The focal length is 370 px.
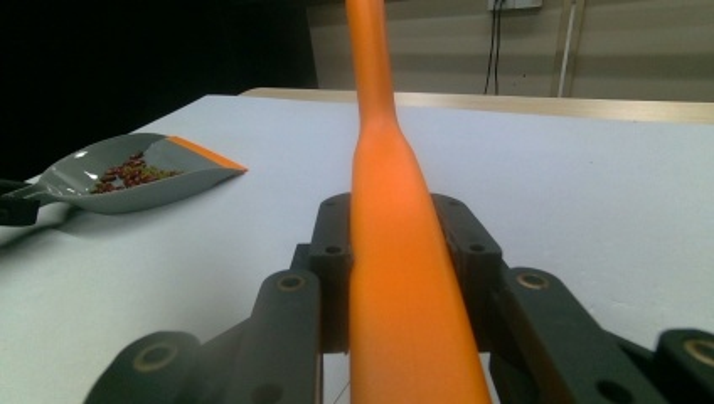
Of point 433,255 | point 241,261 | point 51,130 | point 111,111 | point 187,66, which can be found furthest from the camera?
point 187,66

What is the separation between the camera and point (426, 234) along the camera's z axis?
0.09 m

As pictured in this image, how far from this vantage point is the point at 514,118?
0.36 m

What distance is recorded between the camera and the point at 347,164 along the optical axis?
13.25 inches

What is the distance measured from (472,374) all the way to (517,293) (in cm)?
1.7

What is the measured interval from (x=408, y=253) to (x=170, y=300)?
0.20 metres

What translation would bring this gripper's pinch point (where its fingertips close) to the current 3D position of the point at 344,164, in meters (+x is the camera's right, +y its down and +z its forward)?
(-0.019, -0.044, 0.225)

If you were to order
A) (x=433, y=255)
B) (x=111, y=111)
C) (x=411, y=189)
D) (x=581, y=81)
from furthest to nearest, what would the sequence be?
(x=581, y=81), (x=111, y=111), (x=411, y=189), (x=433, y=255)

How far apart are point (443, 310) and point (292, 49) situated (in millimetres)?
1435

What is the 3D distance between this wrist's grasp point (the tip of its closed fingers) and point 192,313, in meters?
0.16

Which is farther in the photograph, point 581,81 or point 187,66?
point 581,81

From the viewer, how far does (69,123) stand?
84.5cm

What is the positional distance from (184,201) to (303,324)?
307 millimetres

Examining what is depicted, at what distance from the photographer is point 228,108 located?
1.763ft

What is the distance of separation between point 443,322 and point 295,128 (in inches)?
15.24

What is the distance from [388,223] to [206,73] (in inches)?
48.02

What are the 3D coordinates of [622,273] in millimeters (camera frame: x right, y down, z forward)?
(140, 37, 191)

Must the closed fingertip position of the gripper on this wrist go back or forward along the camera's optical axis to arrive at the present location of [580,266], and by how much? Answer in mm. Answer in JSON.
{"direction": "forward", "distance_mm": 86}

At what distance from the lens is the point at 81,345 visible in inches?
8.23

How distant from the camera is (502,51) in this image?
51.04 inches

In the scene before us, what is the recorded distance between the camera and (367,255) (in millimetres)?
84

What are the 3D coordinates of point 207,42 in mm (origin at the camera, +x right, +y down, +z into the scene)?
(-459, -497, 1130)

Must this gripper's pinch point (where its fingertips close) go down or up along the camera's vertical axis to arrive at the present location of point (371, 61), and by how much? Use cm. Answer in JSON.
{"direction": "up", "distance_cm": 6.9}

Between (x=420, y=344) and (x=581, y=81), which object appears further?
(x=581, y=81)

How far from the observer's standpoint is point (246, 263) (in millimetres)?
245

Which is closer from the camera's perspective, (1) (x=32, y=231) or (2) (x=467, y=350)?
(2) (x=467, y=350)

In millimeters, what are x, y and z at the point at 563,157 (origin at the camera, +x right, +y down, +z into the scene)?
(166, -36, 290)
